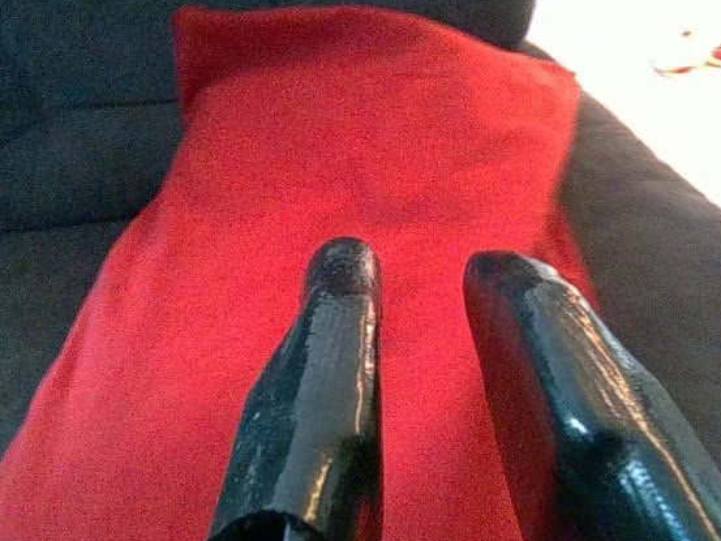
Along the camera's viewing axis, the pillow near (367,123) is 40.6 centimeters out.
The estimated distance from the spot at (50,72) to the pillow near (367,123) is 32.9 centimeters.
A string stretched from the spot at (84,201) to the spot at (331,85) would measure 29.5 centimeters.
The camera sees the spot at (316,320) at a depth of 6.7 centimeters.
